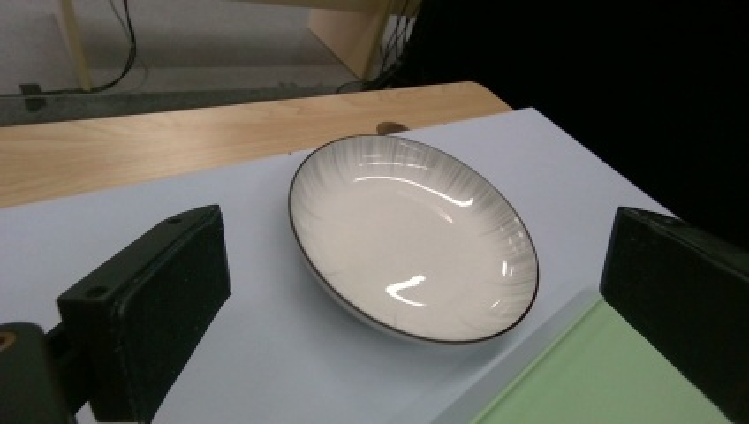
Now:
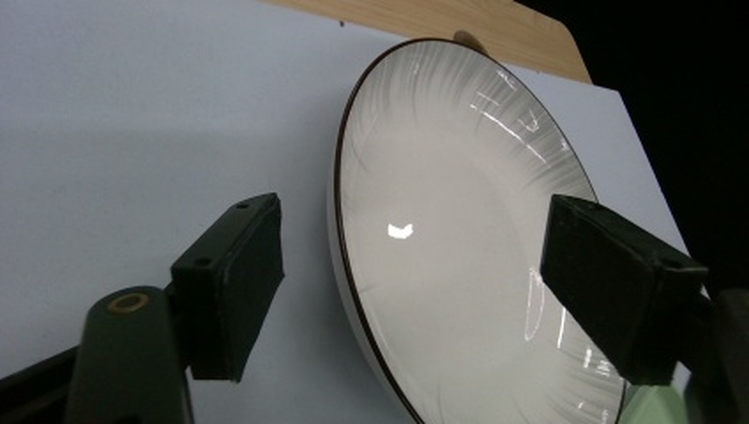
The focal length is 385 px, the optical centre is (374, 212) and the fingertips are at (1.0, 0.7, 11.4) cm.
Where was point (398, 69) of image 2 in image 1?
[319, 163]
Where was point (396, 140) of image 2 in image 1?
[338, 198]
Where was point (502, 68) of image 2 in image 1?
[388, 136]
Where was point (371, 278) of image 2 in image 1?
[335, 268]
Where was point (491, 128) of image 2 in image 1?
[402, 170]
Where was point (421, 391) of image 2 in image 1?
[381, 314]
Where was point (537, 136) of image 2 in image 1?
[435, 163]
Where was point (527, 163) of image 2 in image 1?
[438, 180]
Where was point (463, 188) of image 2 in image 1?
[397, 209]
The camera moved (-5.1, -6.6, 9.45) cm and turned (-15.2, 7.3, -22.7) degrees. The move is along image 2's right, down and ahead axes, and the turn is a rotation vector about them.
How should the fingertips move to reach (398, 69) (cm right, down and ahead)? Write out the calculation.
In image 1: (319, 163)
Lens distortion: small
Corrected for the turn = (319, 163) rotated by (15.2, -7.3, 22.7) degrees = (310, 23)
Parallax in x = 310 - 398 = -88 px
Pixels from centre = 310 - 374 = -64 px
Depth = (focal length * move right - pixels from centre * move ahead) / parallax = (385 * (-5.1) - (-64) * 9.45) / (-88) = (-1963.5 - (-604.8)) / (-88) = -1358.7 / (-88) = 15.4 cm
Right of the camera = (x - centre x) * depth / focal length = (398 - 374) * 15.4 / 385 = 1.0 cm
Down from the camera = (y - centre y) * depth / focal length = (69 - 212) * 15.4 / 385 = -5.7 cm
Offset = (right, down, depth) - fingertips = (1.0, -5.7, 15.4) - (1.0, 0.7, 11.4) = (0.0, -6.4, 4.0) cm
Is that point where the fingertips would close? no
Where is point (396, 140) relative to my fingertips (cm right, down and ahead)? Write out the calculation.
In image 1: (338, 198)
Lens distortion: small
Corrected for the turn = (338, 198) rotated by (15.2, -7.3, 22.7) degrees = (315, 69)
Parallax in x = 315 - 396 = -81 px
Pixels from centre = 315 - 374 = -59 px
Depth = (focal length * move right - pixels from centre * move ahead) / parallax = (385 * (-5.1) - (-59) * 9.45) / (-81) = (-1963.5 - (-557.55)) / (-81) = -1405.95 / (-81) = 17.4 cm
Right of the camera = (x - centre x) * depth / focal length = (396 - 374) * 17.4 / 385 = 1.0 cm
Down from the camera = (y - centre y) * depth / focal length = (140 - 212) * 17.4 / 385 = -3.3 cm
Offset = (right, down, depth) - fingertips = (1.0, -3.3, 17.4) - (1.0, 0.7, 11.4) = (0.0, -4.0, 6.0) cm
Is that point where the fingertips would close? no
